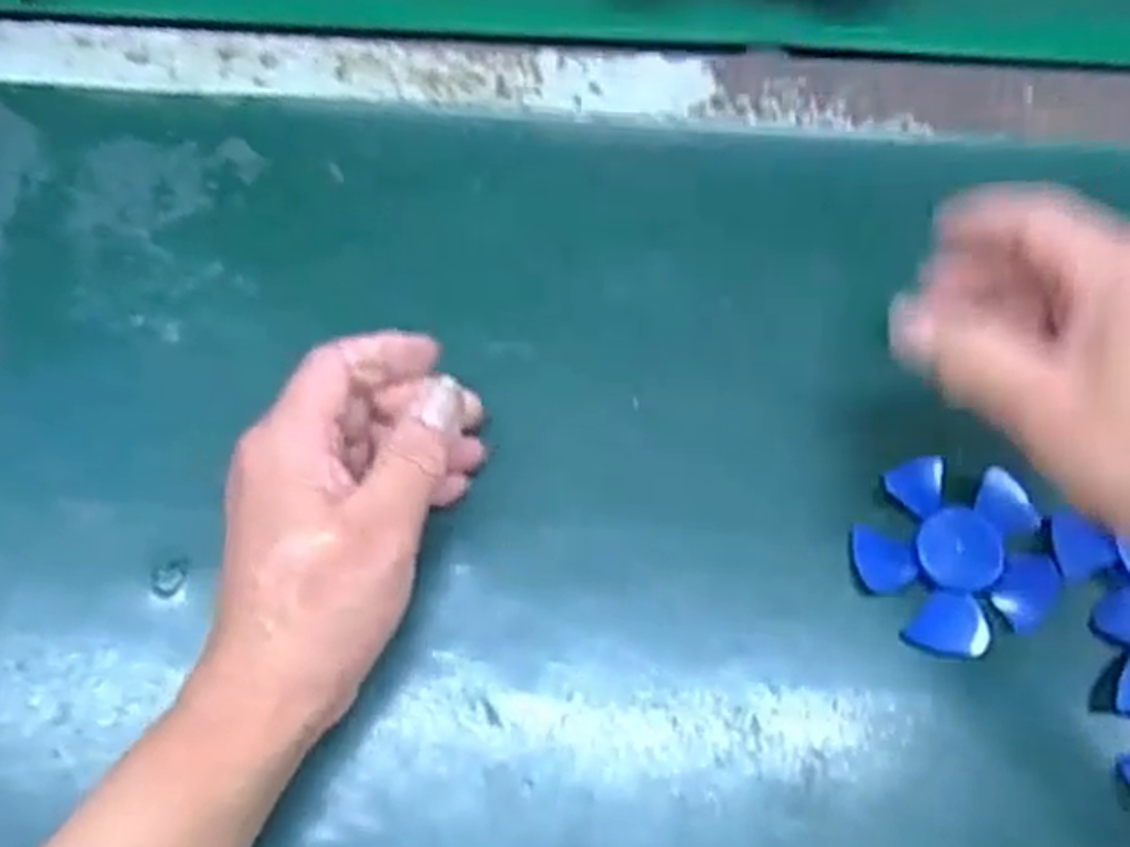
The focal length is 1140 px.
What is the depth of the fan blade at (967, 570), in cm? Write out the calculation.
Edges: (849, 564), (1055, 564)
Real size: about 7.6 cm
Size in pixels = 1055 - 849 = 206 px
Distance = focal length * real size / size in pixels = 1140 * 7.6 / 206 = 42.1 cm
